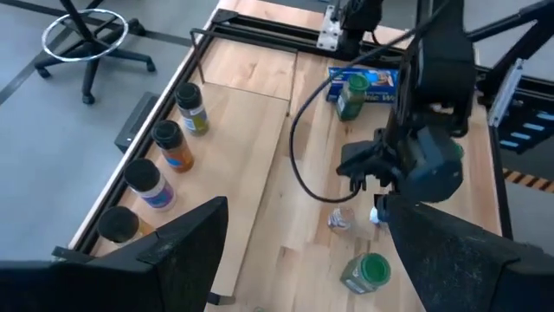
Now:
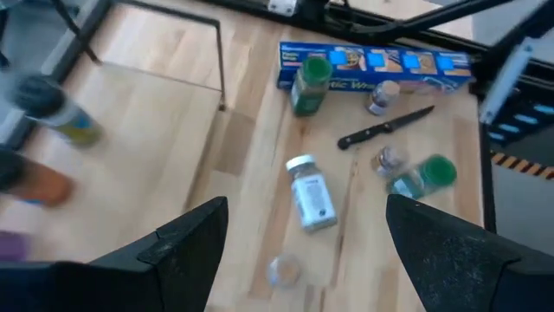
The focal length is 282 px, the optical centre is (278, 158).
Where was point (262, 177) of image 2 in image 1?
[318, 162]
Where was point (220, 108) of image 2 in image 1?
[286, 114]
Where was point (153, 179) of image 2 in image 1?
[245, 157]
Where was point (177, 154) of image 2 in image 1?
[260, 141]
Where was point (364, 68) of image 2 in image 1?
[392, 84]
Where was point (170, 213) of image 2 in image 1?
[258, 179]
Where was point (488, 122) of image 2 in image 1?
[496, 125]
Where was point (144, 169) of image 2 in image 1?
[239, 150]
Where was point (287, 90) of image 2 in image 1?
[334, 102]
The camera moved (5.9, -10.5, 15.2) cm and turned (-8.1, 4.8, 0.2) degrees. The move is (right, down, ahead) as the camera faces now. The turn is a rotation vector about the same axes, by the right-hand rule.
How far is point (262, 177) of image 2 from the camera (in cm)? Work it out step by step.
In image 1: (318, 162)
Lens distortion: small
Without the rotation = (318, 162) rotated by (8.1, -4.8, -0.2) degrees = (294, 122)
Shift in y = 122 - 177 = -55 px
Pixels from centre = 122 - 158 = -36 px
Depth = (focal length * move down - pixels from centre * move ahead) / shift = (282 * (-10.5) - (-36) * 15.2) / (-55) = (-2961 - (-547.2)) / (-55) = -2413.8 / (-55) = 43.9 cm
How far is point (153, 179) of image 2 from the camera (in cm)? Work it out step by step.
In image 1: (245, 157)
Lens distortion: small
Without the rotation = (245, 157) rotated by (8.1, -4.8, -0.2) degrees = (220, 117)
Shift in x = 220 - 153 = 67 px
Pixels from centre = 220 - 278 = -58 px
Depth = (focal length * move right - pixels from centre * move ahead) / shift = (282 * 5.9 - (-58) * 15.2) / 67 = (1663.8 - (-881.6)) / 67 = 2545.4 / 67 = 38.0 cm
